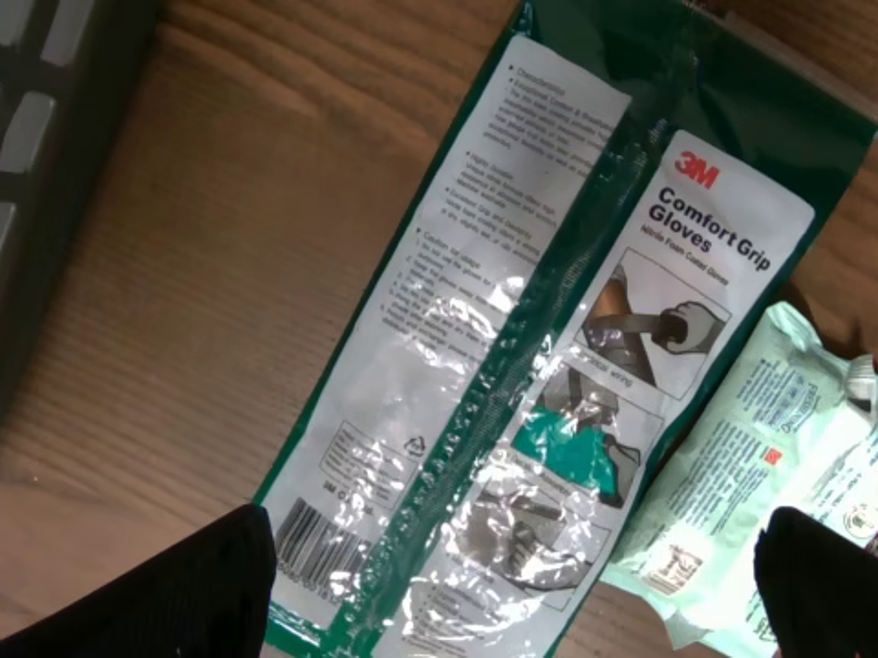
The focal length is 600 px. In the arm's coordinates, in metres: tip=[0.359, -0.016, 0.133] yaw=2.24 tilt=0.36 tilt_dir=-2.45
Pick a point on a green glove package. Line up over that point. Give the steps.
Green glove package: at (642, 170)
Spot straight below the gripper: (512, 386)
Error right in the image ≈ 0.046 m
Error up in the image ≈ 0.079 m
Image right, in the arm's axes = (cos(yaw), sin(yaw)) = (cos(2.24), sin(2.24)) = (-0.620, 0.784)
Image up, in the arm's axes = (-sin(yaw), cos(yaw)) = (-0.784, -0.620)
Move = error right × image right + error up × image up = 0.046 × (-0.620, 0.784) + 0.079 × (-0.784, -0.620) = (-0.090, -0.013) m
New position = tip + move = (0.359, -0.016) + (-0.090, -0.013) = (0.269, -0.029) m
Length of the move = √((-0.090)² + (-0.013)²) = 0.091 m
Already lined up (within 0.02 m)? 0.091 ≥ 0.02, so no
